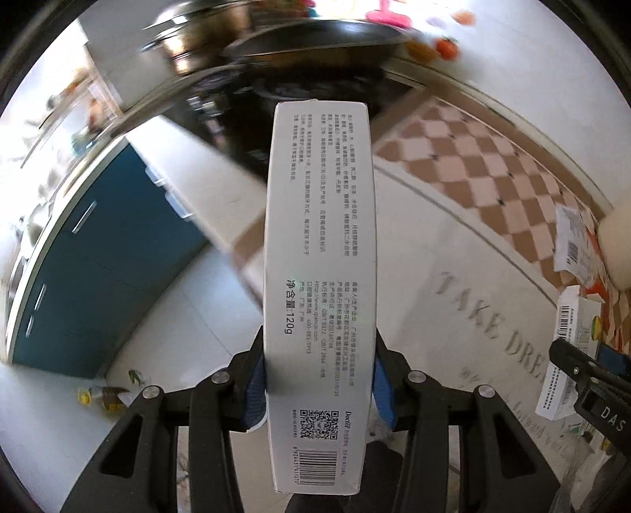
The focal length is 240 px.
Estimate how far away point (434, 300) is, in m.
0.273
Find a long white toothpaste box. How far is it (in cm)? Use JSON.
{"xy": [320, 253], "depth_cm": 9.7}
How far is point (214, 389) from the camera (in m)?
0.067
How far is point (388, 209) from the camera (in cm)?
32.9
